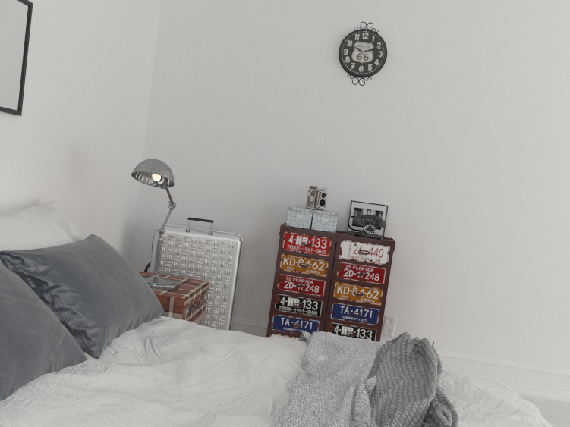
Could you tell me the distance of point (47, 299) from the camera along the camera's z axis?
7.50ft

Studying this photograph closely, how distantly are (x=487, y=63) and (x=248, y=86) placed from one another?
63.6 inches

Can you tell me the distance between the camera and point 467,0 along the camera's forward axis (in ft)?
15.0

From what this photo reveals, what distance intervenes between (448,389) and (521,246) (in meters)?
2.25

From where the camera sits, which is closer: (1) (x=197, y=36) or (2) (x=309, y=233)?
(2) (x=309, y=233)

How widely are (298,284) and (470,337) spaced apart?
1259 mm

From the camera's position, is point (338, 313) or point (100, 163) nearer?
point (100, 163)

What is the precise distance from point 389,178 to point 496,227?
0.79 m

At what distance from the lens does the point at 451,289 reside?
4.64 metres

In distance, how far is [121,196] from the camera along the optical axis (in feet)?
14.6

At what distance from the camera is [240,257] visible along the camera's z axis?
4761 mm

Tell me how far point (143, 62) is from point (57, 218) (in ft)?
6.36

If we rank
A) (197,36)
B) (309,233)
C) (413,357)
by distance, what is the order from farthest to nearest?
(197,36), (309,233), (413,357)

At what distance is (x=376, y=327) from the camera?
441 centimetres

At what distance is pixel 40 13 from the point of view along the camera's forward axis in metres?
3.01

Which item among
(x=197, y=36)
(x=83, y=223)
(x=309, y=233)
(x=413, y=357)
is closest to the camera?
(x=413, y=357)

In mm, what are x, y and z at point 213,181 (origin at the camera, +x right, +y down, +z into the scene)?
(-505, -225, 4757)

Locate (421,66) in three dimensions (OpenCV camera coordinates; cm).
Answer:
(92, -99, 460)

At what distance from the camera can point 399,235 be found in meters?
4.66

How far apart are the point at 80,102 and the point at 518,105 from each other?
2.83 metres

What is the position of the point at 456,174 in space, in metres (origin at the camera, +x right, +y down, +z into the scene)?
(1.16, -0.26, 4.61)

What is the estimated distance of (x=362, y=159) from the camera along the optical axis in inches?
184
